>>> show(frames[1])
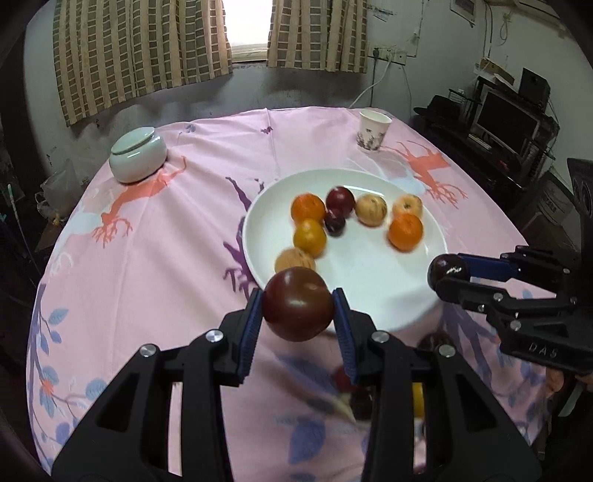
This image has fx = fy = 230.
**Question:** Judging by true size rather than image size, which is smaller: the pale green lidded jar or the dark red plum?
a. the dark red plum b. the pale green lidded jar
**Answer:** a

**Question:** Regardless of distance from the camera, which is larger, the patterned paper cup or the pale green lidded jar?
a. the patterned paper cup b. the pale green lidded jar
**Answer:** b

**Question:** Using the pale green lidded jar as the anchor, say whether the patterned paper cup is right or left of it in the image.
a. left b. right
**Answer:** b

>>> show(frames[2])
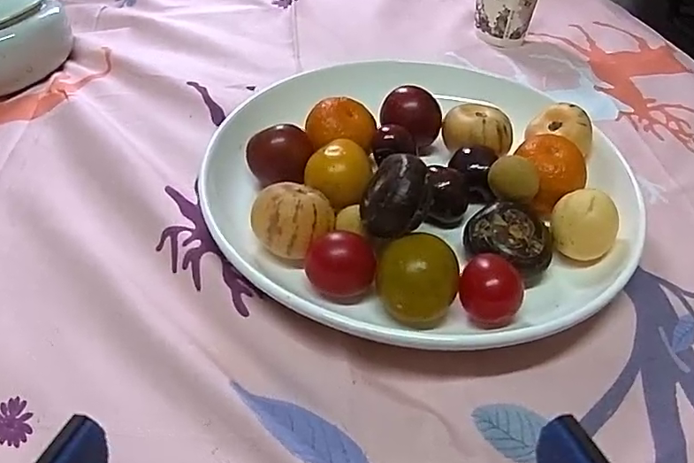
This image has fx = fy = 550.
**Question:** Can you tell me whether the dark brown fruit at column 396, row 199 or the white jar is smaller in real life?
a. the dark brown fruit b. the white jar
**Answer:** a

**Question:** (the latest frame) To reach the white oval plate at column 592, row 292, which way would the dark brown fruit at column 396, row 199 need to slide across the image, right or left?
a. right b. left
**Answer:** a

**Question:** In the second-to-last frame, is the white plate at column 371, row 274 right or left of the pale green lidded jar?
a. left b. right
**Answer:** b

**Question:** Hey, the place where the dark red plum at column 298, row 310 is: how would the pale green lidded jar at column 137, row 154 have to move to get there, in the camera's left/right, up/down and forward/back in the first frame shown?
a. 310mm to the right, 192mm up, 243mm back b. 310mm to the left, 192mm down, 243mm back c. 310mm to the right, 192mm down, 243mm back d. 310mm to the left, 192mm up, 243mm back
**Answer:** c

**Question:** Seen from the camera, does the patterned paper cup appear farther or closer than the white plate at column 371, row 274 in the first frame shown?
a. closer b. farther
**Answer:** b

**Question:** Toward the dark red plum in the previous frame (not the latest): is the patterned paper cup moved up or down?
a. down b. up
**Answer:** a

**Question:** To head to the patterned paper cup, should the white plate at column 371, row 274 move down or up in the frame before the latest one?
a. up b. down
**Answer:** a

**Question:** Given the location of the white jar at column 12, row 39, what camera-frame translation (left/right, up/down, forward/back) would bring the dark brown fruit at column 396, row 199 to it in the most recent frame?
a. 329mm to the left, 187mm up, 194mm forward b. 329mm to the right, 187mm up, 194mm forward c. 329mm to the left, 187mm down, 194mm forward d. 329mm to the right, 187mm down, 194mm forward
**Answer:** a

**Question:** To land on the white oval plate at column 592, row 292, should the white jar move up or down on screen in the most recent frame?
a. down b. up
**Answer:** a

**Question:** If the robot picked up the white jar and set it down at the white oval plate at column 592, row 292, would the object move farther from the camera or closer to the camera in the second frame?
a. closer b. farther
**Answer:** a

